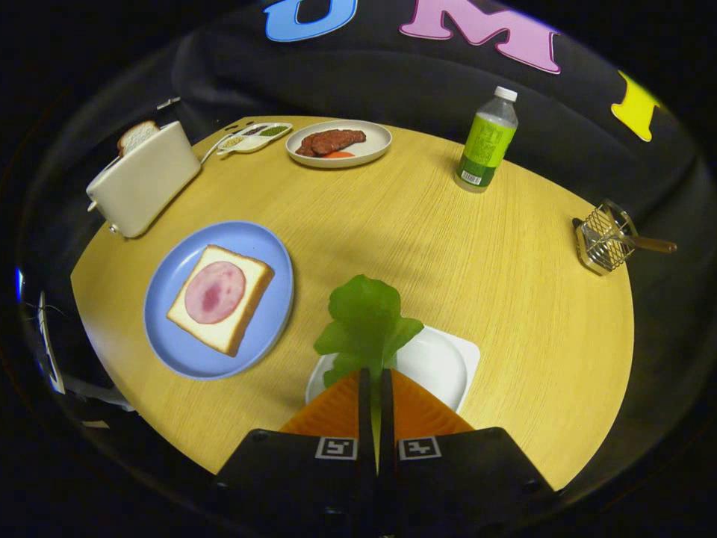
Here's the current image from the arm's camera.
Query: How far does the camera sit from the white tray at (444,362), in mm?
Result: approx. 202 millimetres
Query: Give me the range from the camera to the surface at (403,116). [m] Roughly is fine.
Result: approx. 0.49 metres
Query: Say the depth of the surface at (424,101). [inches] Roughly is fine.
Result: approx. 17 inches
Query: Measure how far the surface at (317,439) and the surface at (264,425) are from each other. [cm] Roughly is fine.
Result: approx. 17 centimetres
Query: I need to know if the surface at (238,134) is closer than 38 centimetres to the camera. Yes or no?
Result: no
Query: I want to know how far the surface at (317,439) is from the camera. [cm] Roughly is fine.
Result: approx. 7 centimetres
